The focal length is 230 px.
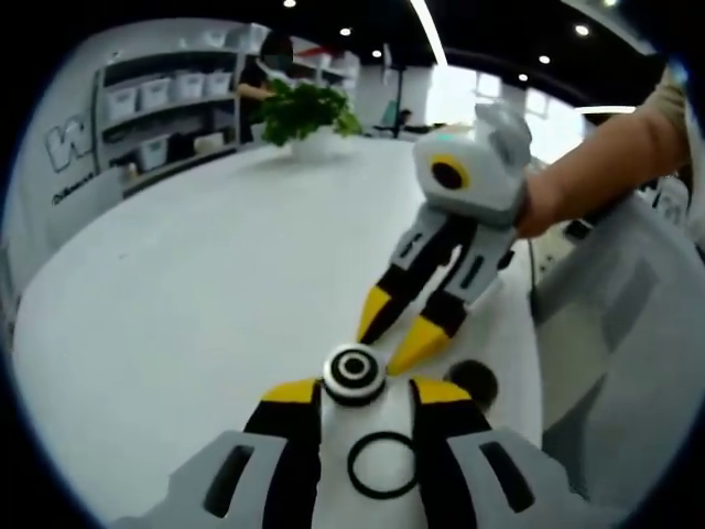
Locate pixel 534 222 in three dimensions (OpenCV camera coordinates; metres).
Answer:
(0.156, -0.044, 0.164)

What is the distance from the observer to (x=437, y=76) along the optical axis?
130.44 inches

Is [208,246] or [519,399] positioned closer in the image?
[519,399]

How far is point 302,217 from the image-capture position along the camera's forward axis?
35.8cm

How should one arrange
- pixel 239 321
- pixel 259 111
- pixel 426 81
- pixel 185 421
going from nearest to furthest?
1. pixel 185 421
2. pixel 239 321
3. pixel 259 111
4. pixel 426 81

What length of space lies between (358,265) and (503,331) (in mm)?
173

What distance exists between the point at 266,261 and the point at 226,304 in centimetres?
7.6

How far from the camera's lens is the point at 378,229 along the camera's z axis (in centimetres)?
33.6

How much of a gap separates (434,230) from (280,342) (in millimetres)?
151

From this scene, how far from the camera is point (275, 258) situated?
0.267 meters

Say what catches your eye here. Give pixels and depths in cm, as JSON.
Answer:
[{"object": "wheel", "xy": [353, 376], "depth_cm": 13.8}]

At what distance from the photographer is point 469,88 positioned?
3221 millimetres

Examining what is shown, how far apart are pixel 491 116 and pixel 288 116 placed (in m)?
0.675

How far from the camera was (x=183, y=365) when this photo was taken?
5.59 inches

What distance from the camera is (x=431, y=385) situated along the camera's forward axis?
0.312ft

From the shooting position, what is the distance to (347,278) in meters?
0.246

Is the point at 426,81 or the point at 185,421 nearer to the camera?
the point at 185,421

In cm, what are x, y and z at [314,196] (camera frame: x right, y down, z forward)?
(-9.0, -14.6, 43.8)
